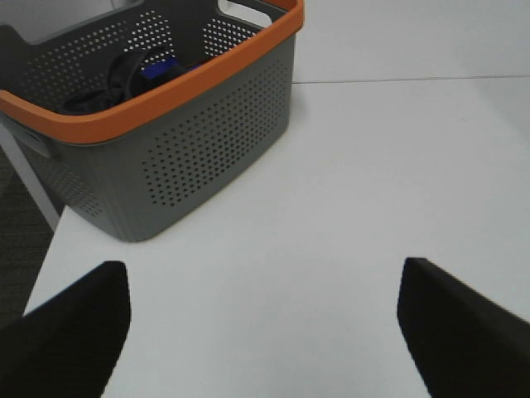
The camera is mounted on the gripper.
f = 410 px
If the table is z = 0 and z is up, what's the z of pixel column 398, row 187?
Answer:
around 0.000 meters
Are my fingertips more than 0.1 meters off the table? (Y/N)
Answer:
Y
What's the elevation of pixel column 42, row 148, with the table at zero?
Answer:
around 0.146 meters
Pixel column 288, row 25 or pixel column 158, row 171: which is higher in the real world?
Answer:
pixel column 288, row 25
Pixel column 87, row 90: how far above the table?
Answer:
around 0.074 meters
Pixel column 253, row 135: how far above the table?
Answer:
around 0.057 meters
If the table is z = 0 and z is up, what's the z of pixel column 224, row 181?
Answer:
around 0.016 meters
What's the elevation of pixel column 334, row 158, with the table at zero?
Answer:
around 0.000 meters
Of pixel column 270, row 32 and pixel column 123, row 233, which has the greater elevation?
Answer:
pixel column 270, row 32
